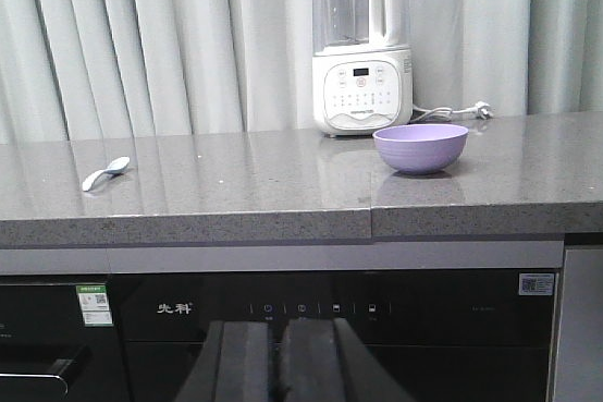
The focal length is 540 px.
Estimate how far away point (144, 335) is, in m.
0.789
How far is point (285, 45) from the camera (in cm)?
125.5
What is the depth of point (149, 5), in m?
1.246
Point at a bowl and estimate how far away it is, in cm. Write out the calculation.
Location: (419, 147)
Edge pixels: (378, 150), (463, 147)
Size in pixels = √((463 - 378)² + (150 - 147)²) = 85 px
True size ≈ 11.5 cm
Depth = focal length · true size / size in pixels = 540 · 11.5 / 85 = 73.1 cm
